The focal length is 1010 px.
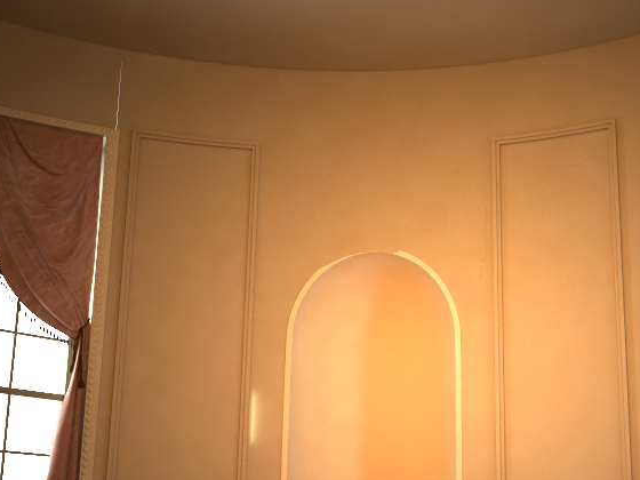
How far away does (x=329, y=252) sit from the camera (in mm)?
5757

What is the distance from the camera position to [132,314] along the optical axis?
219 inches

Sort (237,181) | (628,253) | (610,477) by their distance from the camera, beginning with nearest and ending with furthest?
(610,477) → (628,253) → (237,181)

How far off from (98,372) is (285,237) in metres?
1.24

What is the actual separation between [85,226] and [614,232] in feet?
9.21

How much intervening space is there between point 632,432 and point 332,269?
1.90 metres

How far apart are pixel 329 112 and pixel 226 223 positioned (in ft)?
2.94

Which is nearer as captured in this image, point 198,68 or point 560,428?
point 560,428

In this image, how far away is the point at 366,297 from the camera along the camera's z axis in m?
5.98

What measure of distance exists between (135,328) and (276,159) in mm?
1253

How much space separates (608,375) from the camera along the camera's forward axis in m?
5.04

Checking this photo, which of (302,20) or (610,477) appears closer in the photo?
(610,477)

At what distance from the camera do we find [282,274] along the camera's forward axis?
572 centimetres

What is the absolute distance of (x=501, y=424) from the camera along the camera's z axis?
17.1 feet

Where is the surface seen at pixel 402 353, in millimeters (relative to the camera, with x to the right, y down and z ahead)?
(484, 667, 5939)

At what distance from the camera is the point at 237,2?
5520mm

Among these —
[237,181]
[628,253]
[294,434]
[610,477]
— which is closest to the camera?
[610,477]

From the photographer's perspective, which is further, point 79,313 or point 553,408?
point 79,313

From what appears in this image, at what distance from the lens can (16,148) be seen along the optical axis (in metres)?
5.67

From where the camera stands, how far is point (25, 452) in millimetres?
5362

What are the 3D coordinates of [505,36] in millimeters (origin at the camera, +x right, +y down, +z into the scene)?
(1026, -1123, 5654)

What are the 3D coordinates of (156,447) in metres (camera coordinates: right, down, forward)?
(-0.85, 1.08, 5.35)

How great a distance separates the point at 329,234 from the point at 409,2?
1.32 m
